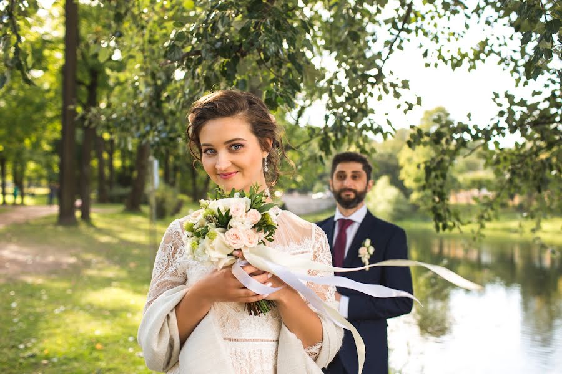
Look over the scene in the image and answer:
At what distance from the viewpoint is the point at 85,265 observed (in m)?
13.7

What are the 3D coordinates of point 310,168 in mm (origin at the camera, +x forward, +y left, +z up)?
(5523, -294, 182)

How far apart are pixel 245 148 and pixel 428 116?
3.62m

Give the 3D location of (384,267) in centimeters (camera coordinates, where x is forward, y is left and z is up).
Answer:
(362, -67, -52)

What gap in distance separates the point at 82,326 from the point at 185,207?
2893 centimetres

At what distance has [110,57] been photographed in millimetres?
5445

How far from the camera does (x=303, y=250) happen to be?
2.35m

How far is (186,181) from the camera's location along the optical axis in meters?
46.3

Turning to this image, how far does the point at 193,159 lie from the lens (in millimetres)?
2889

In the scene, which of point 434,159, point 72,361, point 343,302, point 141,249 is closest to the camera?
point 343,302

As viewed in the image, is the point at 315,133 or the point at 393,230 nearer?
the point at 393,230

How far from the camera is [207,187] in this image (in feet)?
61.3

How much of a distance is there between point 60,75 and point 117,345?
20.3 m

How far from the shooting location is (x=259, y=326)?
222cm

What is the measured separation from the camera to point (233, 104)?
7.43ft

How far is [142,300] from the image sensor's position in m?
10.3

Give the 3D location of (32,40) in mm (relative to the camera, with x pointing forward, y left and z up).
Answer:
(21000, 9363, 5533)

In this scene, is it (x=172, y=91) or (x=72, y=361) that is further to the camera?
(x=72, y=361)

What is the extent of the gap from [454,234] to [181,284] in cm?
2397

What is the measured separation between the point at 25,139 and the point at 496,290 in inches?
955

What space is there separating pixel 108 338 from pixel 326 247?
6284 millimetres

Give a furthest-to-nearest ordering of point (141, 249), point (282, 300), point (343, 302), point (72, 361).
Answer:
point (141, 249) > point (72, 361) > point (343, 302) > point (282, 300)

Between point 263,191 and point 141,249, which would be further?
point 141,249
